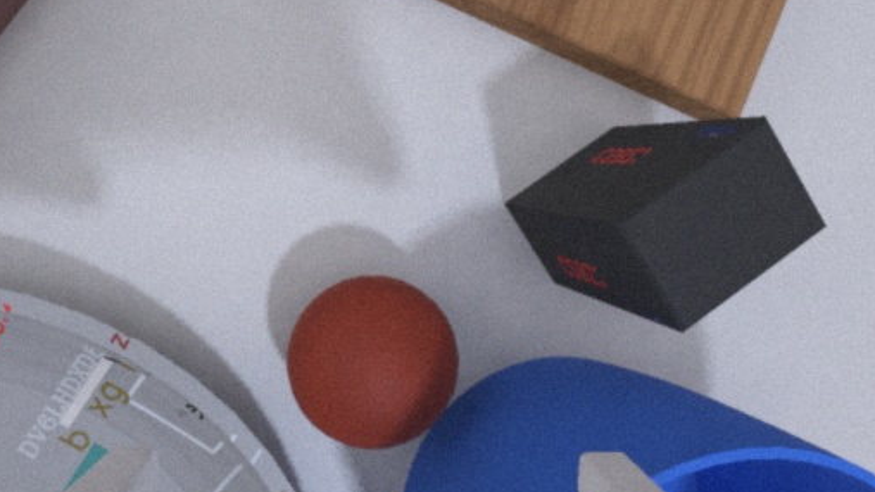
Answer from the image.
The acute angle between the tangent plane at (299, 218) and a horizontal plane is 0 degrees.
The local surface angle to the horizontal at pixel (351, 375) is 23 degrees.
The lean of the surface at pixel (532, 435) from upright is 2 degrees.
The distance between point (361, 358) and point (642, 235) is 6 cm.
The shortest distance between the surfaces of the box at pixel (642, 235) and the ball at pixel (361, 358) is 3 cm.
